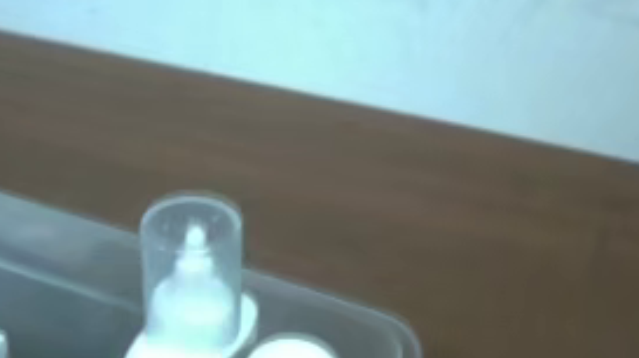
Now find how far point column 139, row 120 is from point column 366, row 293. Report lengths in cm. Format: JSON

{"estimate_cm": 23.9}

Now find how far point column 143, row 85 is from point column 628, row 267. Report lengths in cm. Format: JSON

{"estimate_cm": 39.3}

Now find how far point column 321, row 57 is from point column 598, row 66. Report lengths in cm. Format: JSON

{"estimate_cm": 21.8}

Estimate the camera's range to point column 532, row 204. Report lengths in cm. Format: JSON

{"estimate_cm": 52.5}

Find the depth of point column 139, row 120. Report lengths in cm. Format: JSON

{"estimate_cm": 57.7}

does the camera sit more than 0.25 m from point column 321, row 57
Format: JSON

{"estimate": true}

